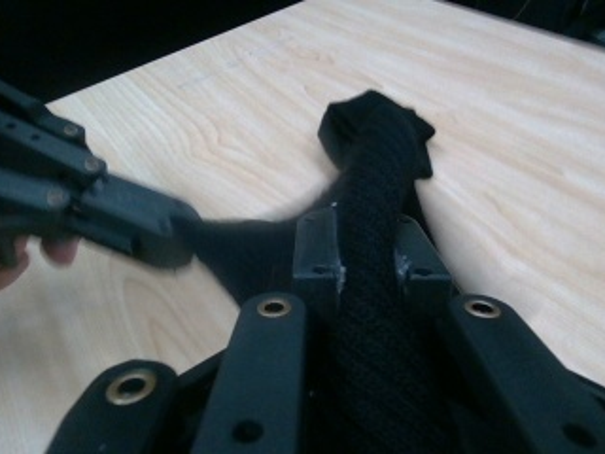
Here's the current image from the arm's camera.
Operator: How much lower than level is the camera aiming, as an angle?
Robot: 48 deg
